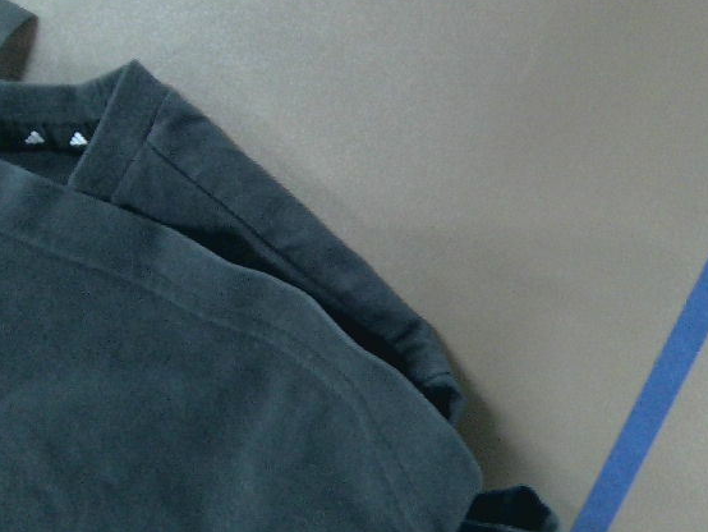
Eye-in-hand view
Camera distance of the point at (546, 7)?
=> 18.9 centimeters
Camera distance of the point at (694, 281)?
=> 18.8 centimeters
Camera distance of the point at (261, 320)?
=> 19.9 centimeters
